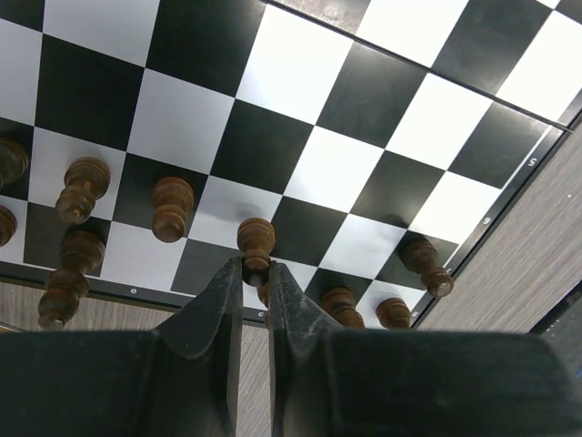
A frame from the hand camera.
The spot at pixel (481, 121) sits 0.16 m from the camera.
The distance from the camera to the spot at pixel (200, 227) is 0.16 m.
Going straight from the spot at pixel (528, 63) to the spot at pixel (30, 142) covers 0.18 m.
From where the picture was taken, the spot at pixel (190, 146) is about 0.14 m away.
